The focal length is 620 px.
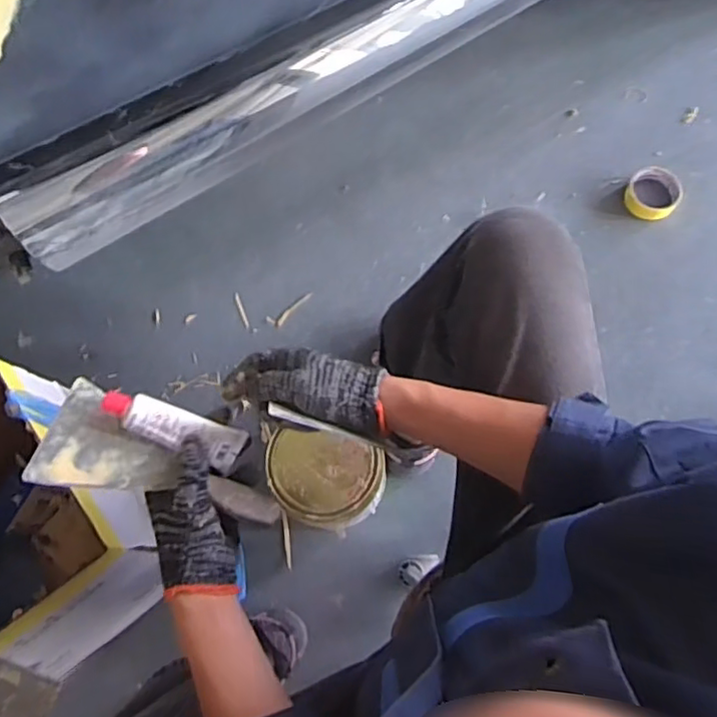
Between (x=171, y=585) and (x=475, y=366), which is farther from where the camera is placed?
(x=475, y=366)

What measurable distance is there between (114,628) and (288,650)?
268 mm

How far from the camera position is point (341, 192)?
113.5 cm

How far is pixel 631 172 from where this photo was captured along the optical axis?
43.79 inches

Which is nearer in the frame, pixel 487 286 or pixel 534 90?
pixel 487 286

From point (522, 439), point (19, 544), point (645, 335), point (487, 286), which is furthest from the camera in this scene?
point (645, 335)

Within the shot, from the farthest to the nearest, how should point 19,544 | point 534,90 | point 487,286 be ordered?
point 534,90
point 19,544
point 487,286

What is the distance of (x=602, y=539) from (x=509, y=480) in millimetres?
203

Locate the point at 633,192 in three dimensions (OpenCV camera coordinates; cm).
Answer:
(48.3, -29.1, 108.6)

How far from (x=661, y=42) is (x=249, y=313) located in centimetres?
96.8

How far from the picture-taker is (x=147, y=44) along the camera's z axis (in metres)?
0.514

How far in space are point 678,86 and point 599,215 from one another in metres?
0.352

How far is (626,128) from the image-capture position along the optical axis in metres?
1.159

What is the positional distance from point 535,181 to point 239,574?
850 millimetres

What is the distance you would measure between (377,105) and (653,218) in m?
0.544

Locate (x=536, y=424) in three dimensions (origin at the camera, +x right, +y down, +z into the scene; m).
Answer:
(0.144, 0.053, 0.500)

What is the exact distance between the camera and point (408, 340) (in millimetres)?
795

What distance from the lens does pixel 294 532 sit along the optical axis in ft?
3.177

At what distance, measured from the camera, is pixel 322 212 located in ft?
3.691

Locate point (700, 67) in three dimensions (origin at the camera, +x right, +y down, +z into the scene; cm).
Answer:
(66.3, -56.4, 119.9)

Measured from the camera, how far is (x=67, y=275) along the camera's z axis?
107.8 centimetres

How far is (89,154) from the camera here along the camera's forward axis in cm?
58.4

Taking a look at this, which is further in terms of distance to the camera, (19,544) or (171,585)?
(19,544)
